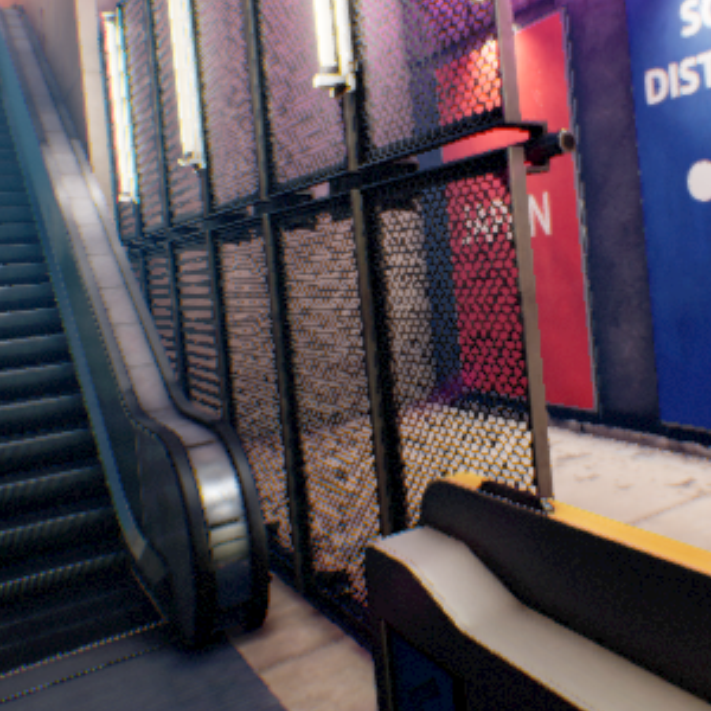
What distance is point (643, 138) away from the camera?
6721 millimetres

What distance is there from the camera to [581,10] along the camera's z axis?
7.33 meters

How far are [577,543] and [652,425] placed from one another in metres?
6.14

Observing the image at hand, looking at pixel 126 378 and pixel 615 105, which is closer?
pixel 126 378

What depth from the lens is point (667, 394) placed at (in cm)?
700

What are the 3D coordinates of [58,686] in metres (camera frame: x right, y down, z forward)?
(-1.49, 1.69, 4.55)

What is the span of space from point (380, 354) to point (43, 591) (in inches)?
137

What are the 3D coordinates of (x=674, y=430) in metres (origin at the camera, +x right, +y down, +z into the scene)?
(3.17, 0.72, 7.17)

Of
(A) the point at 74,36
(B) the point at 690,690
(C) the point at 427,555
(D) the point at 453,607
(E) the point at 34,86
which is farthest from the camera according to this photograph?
(E) the point at 34,86

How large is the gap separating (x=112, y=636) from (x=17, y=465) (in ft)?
7.30

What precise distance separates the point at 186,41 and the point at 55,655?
416 centimetres

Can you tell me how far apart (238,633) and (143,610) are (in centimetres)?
84

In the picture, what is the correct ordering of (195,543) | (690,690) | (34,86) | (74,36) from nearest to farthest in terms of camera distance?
(690,690), (195,543), (74,36), (34,86)

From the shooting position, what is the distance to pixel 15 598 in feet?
19.0

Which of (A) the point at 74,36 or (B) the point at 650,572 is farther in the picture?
(A) the point at 74,36

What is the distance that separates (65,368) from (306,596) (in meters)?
3.67

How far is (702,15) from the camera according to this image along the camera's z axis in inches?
232

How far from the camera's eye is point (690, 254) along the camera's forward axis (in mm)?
6448

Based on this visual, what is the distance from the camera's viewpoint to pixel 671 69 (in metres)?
6.28

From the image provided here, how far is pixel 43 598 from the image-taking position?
5.79m

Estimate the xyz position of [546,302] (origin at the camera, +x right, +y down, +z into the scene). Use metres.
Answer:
(2.23, -0.64, 8.42)

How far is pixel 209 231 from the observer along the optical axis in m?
5.96

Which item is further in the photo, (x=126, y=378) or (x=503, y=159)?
(x=126, y=378)
